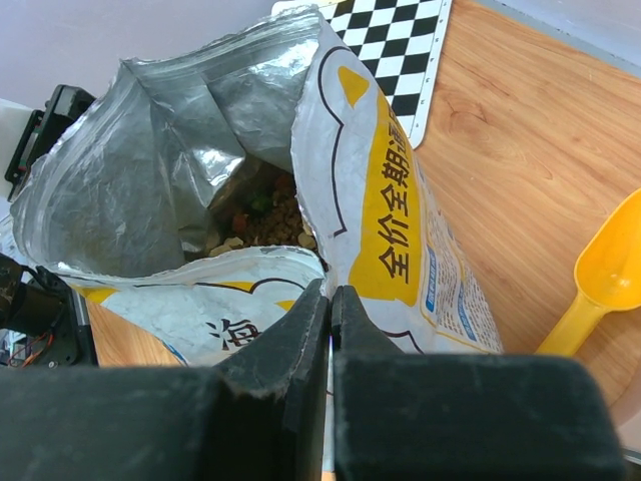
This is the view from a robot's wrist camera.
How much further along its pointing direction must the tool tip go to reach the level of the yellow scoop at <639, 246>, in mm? 134 mm
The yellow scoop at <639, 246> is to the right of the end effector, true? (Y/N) Y
